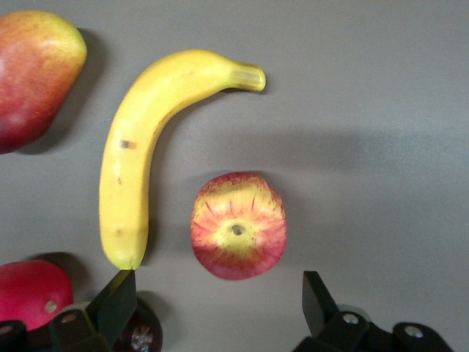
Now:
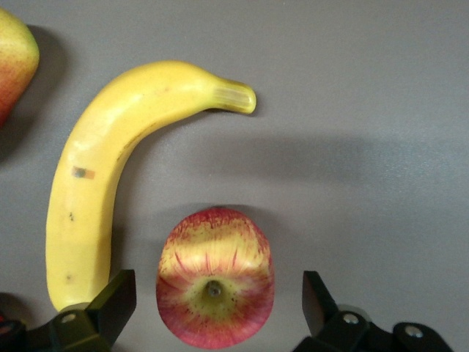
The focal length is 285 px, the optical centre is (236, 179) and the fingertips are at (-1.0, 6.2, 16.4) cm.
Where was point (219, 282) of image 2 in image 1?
[241, 225]
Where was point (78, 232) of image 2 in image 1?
[124, 193]
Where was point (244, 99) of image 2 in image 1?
[255, 78]
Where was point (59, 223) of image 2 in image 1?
[110, 186]
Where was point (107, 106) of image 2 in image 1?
[144, 89]
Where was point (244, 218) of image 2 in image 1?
[259, 177]
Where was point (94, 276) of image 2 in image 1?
[138, 231]
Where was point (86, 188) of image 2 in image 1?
[130, 156]
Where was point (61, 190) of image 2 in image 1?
[110, 159]
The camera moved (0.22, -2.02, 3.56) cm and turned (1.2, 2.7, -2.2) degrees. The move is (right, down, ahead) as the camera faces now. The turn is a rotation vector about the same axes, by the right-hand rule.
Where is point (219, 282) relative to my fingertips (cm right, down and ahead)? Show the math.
Same point in image 1: (241, 225)
Lens distortion: small
Corrected for the turn = (241, 225) rotated by (-1.2, -2.7, 2.2) degrees = (226, 231)
Disparity in y = 231 - 282 = -51 px
Pixels from centre = 231 - 179 = 52 px
Depth = (focal length * move down - pixels from centre * move ahead) / disparity = (285 * (-2.02) - 52 * 3.56) / (-51) = (-575.7 - 185.12) / (-51) = -760.82 / (-51) = 14.9 cm
Right of the camera = (x - centre x) * depth / focal length = (219 - 236) * 14.9 / 285 = -0.9 cm
Down from the camera = (y - centre y) * depth / focal length = (282 - 179) * 14.9 / 285 = 5.4 cm
From the fingertips = (right, down, depth) - fingertips = (-0.9, 5.4, 14.9) - (-1.0, 6.2, 16.4) = (0.1, -0.8, -1.5) cm
Between the fingers? yes
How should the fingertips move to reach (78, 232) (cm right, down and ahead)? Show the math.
Same point in image 1: (124, 193)
Lens distortion: small
Corrected for the turn = (124, 193) rotated by (-1.2, -2.7, 2.2) degrees = (107, 195)
Disparity in y = 195 - 232 = -37 px
Pixels from centre = 195 - 179 = 16 px
Depth = (focal length * move down - pixels from centre * move ahead) / disparity = (285 * (-2.02) - 16 * 3.56) / (-37) = (-575.7 - 56.96) / (-37) = -632.66 / (-37) = 17.1 cm
Right of the camera = (x - centre x) * depth / focal length = (78 - 236) * 17.1 / 285 = -9.5 cm
Down from the camera = (y - centre y) * depth / focal length = (232 - 179) * 17.1 / 285 = 3.2 cm
From the fingertips = (right, down, depth) - fingertips = (-9.5, 3.2, 17.1) - (-1.0, 6.2, 16.4) = (-8.5, -3.0, 0.7) cm
Between the fingers? no
